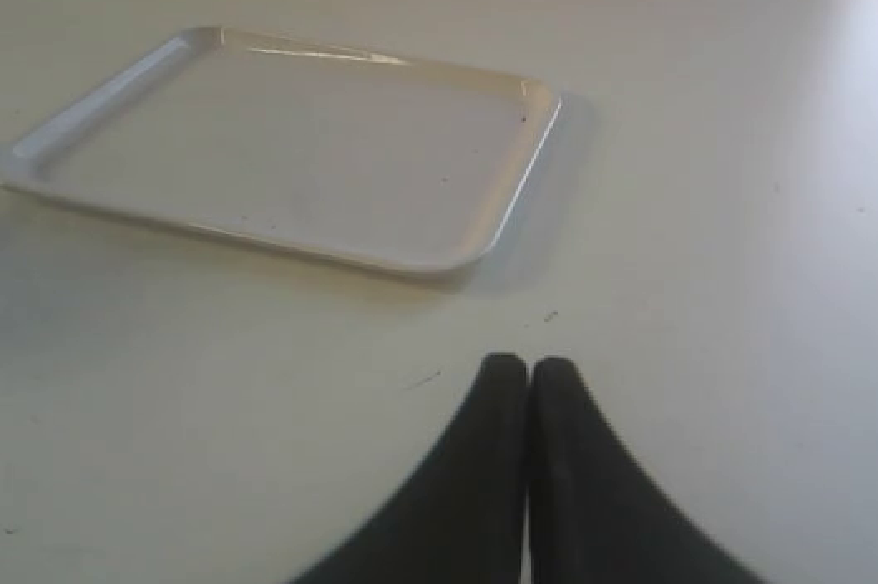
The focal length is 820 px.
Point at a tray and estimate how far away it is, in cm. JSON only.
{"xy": [301, 146], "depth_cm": 44.6}
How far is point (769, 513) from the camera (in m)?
0.274
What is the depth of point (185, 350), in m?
0.324
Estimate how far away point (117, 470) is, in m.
0.279
